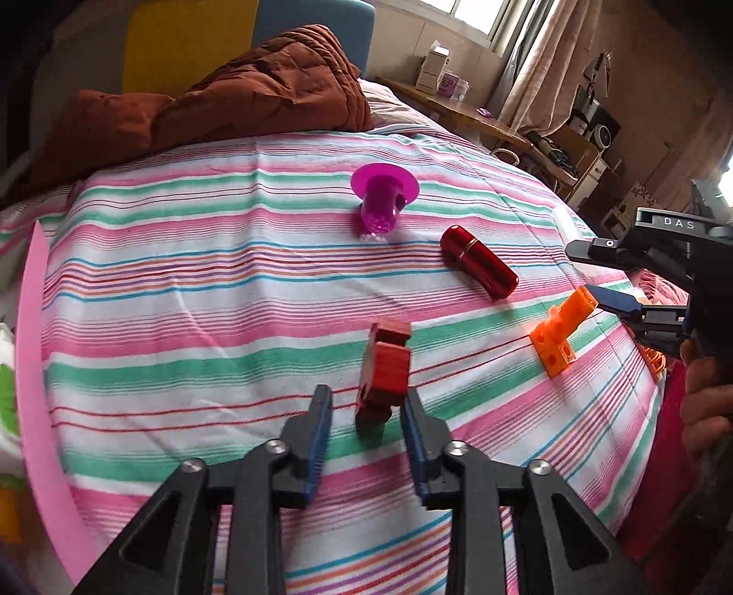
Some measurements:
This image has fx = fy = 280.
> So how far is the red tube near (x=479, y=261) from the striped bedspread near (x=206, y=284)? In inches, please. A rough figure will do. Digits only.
8
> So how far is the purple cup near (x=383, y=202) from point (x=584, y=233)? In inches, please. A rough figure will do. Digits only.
20
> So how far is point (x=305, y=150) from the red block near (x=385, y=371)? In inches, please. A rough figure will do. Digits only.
11
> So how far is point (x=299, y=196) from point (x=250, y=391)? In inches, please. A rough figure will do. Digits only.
7
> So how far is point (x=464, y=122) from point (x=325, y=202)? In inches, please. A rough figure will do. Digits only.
31
